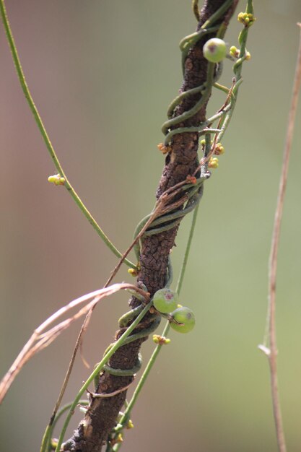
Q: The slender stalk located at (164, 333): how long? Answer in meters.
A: 0.068
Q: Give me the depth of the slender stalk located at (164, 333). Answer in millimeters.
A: 200
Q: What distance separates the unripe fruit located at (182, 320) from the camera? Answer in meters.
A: 0.178
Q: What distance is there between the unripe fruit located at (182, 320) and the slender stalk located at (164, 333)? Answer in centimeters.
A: 2.3
